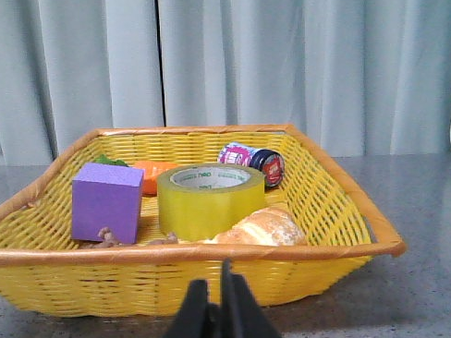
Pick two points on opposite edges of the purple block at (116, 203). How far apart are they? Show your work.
Real span ~ 6.1 cm
Edge pixels: (72, 200), (141, 205)
Span in the image = sqrt((141 - 72)**2 + (205 - 200)**2) = 69 px
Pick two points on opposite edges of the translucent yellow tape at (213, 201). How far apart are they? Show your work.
Real span ~ 10.4 cm
Edge pixels: (158, 206), (265, 196)
Span in the image = sqrt((265 - 158)**2 + (206 - 196)**2) = 107 px
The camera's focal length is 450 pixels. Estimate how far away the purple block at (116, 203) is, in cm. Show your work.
Depth = focal length * real span / span in the image = 450 * 6.1 / 69 = 39.8 cm
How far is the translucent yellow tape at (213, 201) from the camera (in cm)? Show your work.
Depth = focal length * real span / span in the image = 450 * 10.4 / 107 = 43.7 cm
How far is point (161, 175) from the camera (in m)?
0.473
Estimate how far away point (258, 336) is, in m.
0.083
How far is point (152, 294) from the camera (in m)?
0.289
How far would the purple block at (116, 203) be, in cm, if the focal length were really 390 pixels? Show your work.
Depth = focal length * real span / span in the image = 390 * 6.1 / 69 = 34.5 cm
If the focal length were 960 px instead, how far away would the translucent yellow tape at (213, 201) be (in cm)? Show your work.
Depth = focal length * real span / span in the image = 960 * 10.4 / 107 = 93.3 cm
